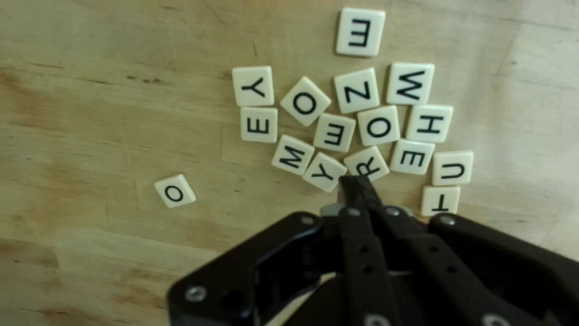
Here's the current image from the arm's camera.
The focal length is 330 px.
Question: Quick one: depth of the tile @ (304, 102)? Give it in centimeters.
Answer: 16.2 cm.

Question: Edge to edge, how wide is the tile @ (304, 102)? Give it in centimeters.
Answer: 1.9 cm.

